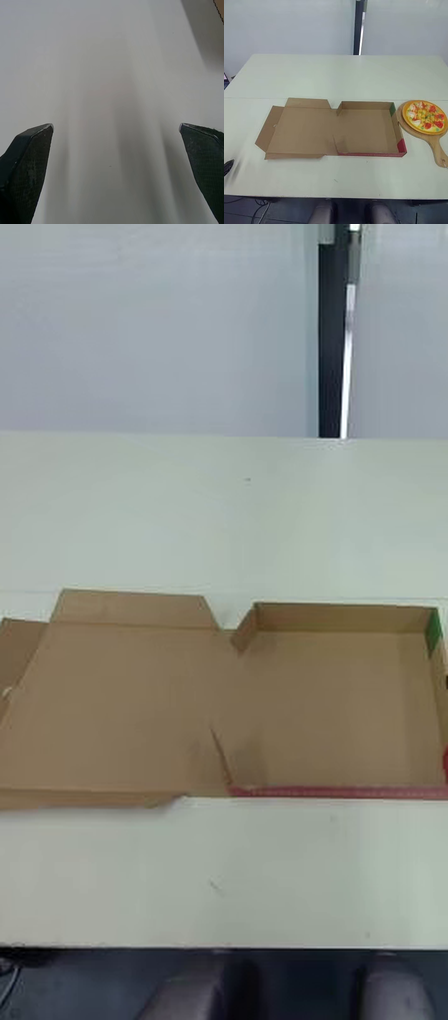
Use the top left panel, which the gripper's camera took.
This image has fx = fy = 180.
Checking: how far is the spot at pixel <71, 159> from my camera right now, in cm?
approx. 14.0 centimetres
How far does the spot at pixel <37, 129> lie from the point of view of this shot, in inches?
approx. 3.3 inches
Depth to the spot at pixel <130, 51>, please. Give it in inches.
approx. 6.9 inches
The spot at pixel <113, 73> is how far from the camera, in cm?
approx. 16.7 centimetres
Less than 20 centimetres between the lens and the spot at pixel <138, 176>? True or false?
true
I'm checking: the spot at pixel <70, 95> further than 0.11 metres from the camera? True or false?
true
